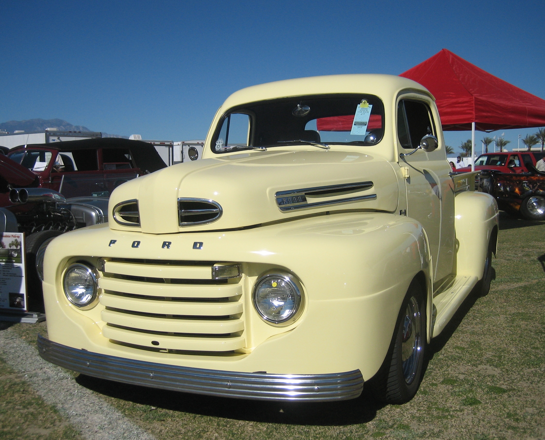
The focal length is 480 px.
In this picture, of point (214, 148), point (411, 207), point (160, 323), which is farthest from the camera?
point (214, 148)

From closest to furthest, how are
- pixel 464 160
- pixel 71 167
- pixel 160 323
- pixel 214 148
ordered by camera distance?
pixel 160 323 < pixel 214 148 < pixel 71 167 < pixel 464 160

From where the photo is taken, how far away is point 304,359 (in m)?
1.99

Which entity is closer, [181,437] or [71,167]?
[181,437]

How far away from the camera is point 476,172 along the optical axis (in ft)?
17.7

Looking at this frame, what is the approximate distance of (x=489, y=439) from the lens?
2.21 metres

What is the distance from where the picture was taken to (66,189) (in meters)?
7.43

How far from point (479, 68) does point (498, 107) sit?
71.3 inches

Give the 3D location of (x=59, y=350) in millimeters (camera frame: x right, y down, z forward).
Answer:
(-1055, 645, 2369)

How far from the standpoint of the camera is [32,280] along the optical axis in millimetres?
4559

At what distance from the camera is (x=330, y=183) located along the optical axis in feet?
8.38

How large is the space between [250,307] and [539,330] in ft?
9.09

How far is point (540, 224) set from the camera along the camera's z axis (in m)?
10.8

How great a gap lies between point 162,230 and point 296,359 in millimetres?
856

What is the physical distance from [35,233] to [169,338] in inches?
128

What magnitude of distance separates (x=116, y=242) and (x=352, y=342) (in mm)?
1197

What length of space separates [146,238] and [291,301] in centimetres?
76

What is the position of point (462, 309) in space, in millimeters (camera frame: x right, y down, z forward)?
(1758, 829, 4418)

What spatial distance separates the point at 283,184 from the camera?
239cm

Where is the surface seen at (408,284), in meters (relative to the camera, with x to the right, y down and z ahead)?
(0.65, 0.31, 2.29)

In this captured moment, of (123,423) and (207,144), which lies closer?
(123,423)

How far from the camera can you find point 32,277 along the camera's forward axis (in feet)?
14.9

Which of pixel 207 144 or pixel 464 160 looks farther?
pixel 464 160
